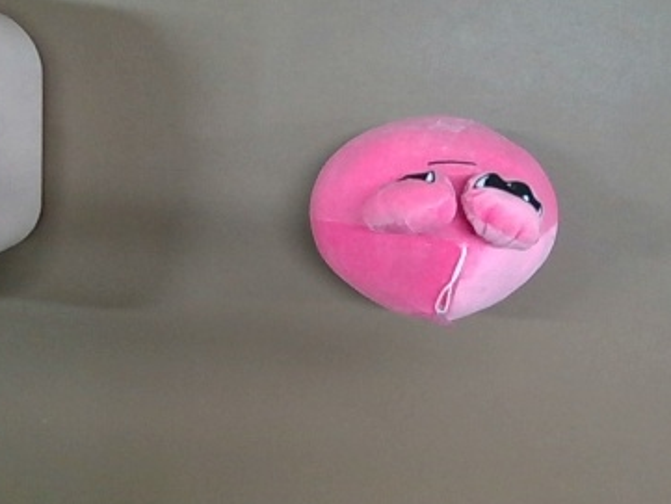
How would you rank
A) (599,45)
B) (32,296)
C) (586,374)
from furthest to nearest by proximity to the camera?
(32,296) → (586,374) → (599,45)

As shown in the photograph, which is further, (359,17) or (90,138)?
(90,138)

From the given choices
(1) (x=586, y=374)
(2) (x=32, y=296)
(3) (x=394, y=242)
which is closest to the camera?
(3) (x=394, y=242)

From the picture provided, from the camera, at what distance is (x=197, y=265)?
2.159ft

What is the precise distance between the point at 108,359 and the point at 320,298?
0.674 ft

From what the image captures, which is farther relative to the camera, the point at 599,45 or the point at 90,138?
the point at 90,138

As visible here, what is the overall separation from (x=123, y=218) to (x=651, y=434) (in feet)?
1.699

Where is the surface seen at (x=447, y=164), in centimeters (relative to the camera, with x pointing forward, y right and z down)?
(49.5, 7.8, -6.0)

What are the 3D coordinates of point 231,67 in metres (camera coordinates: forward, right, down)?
(0.623, -0.085, -0.153)

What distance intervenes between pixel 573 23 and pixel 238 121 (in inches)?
11.46

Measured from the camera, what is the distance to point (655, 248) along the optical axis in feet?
1.978

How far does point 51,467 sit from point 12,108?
34.4 centimetres

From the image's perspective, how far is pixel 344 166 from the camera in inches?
21.22

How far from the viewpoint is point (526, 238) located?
17.31 inches

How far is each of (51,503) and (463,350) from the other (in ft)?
1.401

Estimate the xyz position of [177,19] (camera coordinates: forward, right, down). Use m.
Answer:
(0.621, -0.128, -0.191)

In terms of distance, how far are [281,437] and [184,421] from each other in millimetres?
92

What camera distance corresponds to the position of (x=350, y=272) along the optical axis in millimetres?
544

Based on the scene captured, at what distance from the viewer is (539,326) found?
62.9cm

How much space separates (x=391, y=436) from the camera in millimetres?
666

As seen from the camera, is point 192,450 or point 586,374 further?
point 192,450

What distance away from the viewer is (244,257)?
0.652 metres

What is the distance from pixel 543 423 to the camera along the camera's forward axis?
25.39 inches
